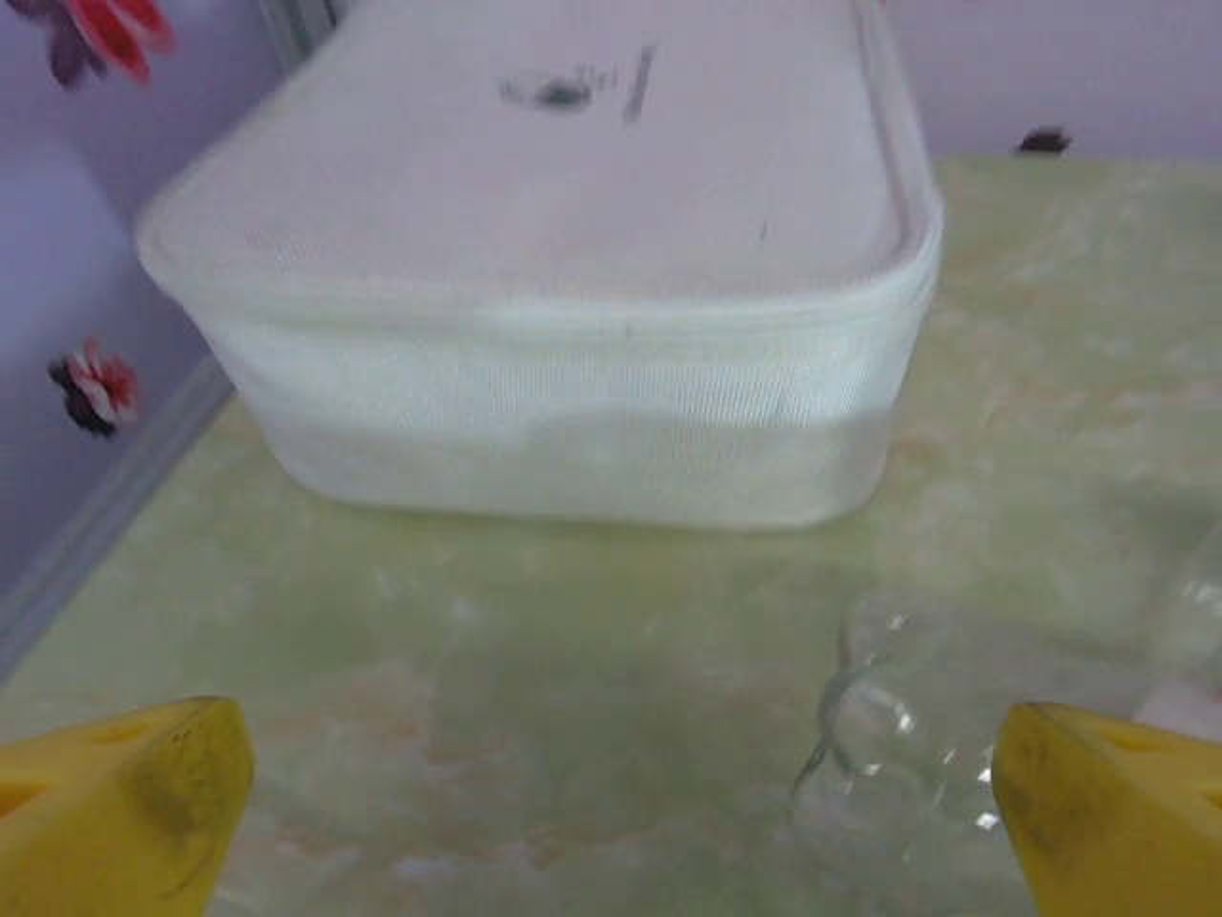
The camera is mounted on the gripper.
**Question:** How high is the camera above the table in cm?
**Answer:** 19.6 cm

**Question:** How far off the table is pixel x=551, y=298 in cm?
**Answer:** 8.8 cm

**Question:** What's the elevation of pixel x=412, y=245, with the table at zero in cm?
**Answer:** 9.0 cm

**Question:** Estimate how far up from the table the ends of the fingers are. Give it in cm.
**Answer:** 10.6 cm

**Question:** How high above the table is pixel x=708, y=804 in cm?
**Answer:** 0.0 cm

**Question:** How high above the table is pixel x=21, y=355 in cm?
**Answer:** 2.3 cm

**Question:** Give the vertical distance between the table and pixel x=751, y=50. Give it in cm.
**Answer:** 9.2 cm

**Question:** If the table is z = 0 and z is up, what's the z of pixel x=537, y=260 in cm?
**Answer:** 9.0 cm

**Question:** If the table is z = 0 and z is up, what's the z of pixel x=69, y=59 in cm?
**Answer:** 9.8 cm

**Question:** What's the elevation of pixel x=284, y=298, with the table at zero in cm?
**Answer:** 8.6 cm

